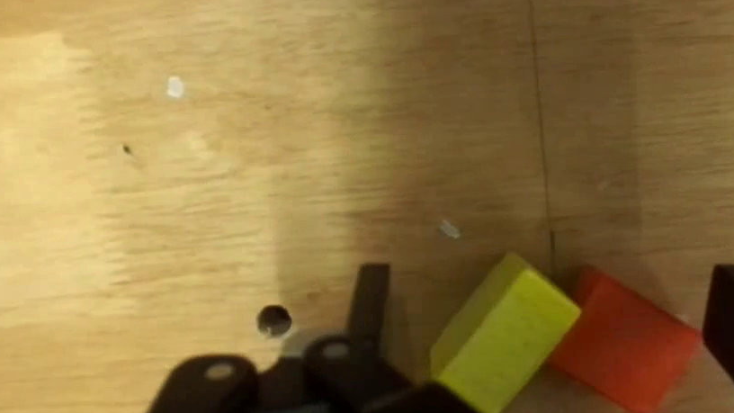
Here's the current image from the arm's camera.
I need the actual distance from the red block at 627,347 to the spot at 661,374, not the on-screen one. Measure in centimetres.
=> approximately 1.2 cm
Estimate the real-world distance between the spot at 149,94 and the yellow block at 506,341. Measure in centimetres.
=> approximately 11.5 cm
By what amount is the spot at 149,94 deeper than the yellow block at 506,341, in centimetres?
=> approximately 3.4 cm
What's the z-distance of the red block at 627,347 from the camera, in centimetres?
=> approximately 16.2 cm
